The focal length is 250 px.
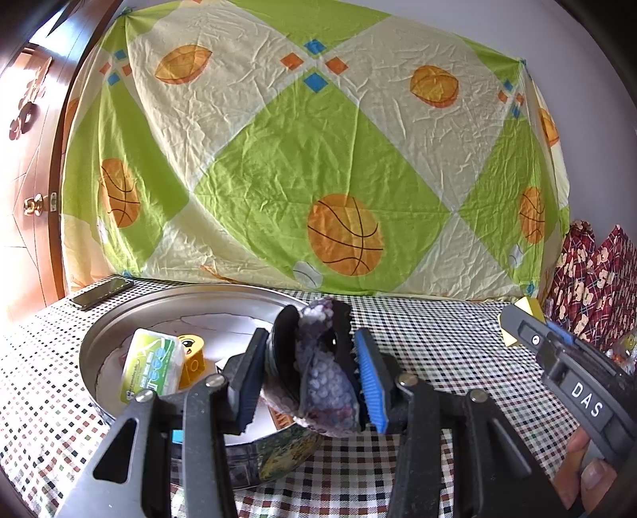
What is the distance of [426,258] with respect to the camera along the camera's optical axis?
1.601ft

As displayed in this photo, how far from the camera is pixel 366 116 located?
39.8 centimetres

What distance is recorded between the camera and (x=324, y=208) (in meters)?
0.448

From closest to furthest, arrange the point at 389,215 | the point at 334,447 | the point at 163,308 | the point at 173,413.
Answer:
the point at 173,413 → the point at 334,447 → the point at 163,308 → the point at 389,215

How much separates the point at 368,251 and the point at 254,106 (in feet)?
1.213

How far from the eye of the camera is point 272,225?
0.455 m

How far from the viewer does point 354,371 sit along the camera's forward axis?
10.2 centimetres

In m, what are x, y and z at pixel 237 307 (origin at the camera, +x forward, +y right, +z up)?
(0.343, -0.108, -0.050)

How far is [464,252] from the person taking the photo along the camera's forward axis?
0.485 m

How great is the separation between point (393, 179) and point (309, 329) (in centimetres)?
41.8

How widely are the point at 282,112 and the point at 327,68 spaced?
140 millimetres

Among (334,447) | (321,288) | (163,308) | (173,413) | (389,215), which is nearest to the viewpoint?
(173,413)

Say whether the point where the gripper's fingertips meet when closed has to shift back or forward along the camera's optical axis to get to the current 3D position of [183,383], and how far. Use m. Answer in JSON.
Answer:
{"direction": "forward", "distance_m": 0.072}

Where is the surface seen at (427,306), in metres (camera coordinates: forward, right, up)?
(0.495, 0.258, -0.076)

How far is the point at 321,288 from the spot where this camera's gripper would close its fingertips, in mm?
392

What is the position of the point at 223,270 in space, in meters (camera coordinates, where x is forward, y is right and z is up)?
(0.498, -0.189, 0.004)

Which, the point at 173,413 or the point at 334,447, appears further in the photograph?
the point at 334,447

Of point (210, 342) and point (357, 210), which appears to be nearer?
point (210, 342)

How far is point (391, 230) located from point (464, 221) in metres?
0.188

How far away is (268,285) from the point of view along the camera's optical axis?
0.518 meters

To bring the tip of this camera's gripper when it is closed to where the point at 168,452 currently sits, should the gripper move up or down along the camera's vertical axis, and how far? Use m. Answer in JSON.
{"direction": "down", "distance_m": 0.025}

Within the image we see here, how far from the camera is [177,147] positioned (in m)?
0.394

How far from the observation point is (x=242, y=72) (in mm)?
355

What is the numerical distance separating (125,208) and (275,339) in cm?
54.1

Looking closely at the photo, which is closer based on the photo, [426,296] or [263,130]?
[263,130]

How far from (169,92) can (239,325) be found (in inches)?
19.84

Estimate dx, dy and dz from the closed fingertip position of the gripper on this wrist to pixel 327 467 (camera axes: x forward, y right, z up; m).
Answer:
(0.017, 0.013, -0.120)
